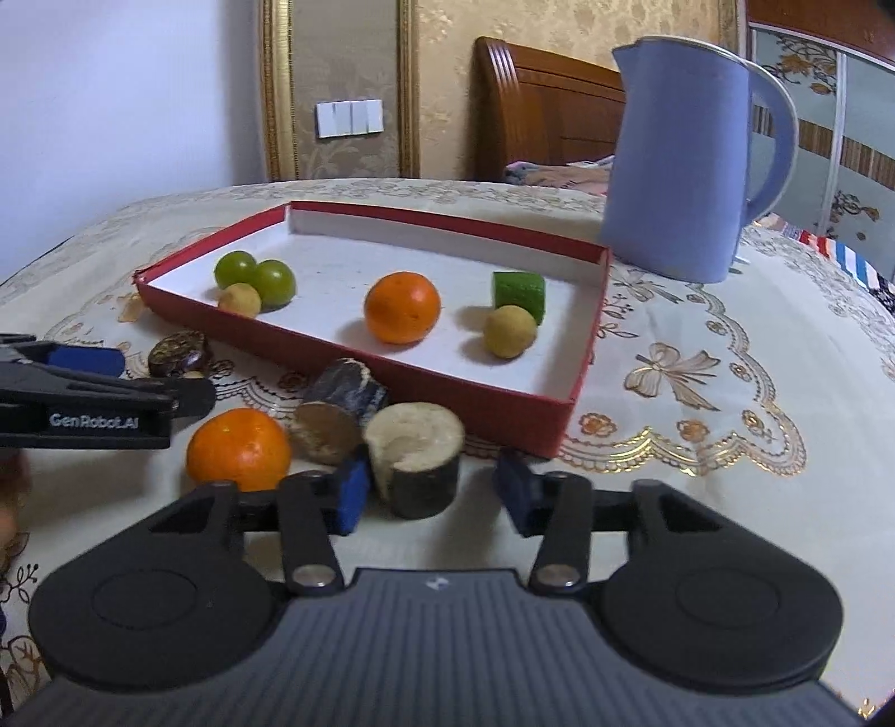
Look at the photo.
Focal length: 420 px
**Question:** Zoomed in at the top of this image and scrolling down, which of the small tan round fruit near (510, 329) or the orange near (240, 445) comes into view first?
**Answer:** the small tan round fruit

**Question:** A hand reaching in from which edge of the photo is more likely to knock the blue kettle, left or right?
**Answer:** right

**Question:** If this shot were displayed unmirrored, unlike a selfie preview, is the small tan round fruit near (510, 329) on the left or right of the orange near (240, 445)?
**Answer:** right

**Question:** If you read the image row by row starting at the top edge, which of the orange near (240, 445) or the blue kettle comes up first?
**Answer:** the blue kettle

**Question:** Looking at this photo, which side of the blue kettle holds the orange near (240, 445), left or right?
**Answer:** left

